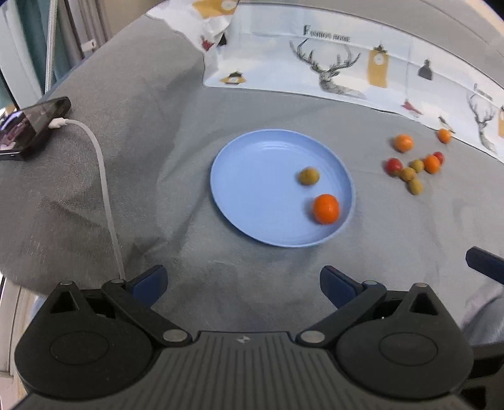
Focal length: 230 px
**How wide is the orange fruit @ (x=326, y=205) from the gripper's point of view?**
34 mm

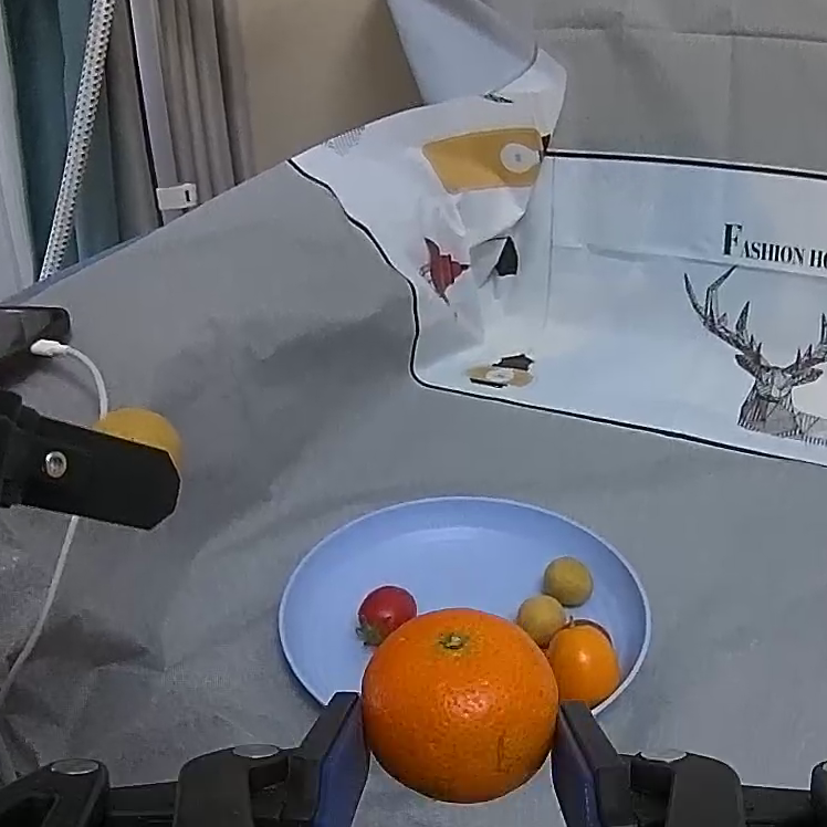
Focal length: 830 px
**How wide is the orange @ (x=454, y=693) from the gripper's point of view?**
31 mm

